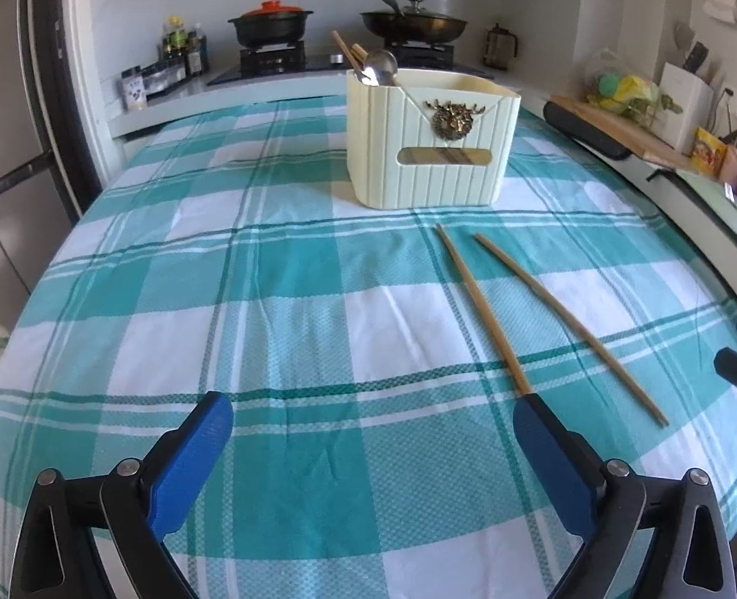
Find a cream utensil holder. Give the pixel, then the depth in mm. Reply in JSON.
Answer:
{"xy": [431, 148], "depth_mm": 287}

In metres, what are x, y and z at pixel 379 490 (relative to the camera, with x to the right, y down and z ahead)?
(0.005, 0.096, 0.151)

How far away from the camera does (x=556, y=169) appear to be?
0.427 metres

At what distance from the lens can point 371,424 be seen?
17.7 centimetres

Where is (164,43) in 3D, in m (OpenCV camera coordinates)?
(-0.670, -0.835, 0.711)

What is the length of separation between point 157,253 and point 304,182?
7.05 inches

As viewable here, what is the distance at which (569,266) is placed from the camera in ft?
0.909

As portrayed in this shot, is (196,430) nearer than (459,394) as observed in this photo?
Yes

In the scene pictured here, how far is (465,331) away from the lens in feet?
0.732

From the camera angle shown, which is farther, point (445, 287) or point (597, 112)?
point (597, 112)

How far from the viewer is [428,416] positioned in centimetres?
18.1

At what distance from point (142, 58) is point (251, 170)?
801 mm

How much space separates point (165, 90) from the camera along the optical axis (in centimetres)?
65.1

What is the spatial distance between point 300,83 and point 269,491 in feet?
2.432

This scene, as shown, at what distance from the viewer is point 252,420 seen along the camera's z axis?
6.90 inches

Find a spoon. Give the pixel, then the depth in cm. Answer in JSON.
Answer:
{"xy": [379, 66], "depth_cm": 28.9}

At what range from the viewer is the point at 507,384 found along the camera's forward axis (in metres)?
0.195

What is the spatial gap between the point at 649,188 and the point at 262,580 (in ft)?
2.130

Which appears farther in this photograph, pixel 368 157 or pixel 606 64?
pixel 606 64
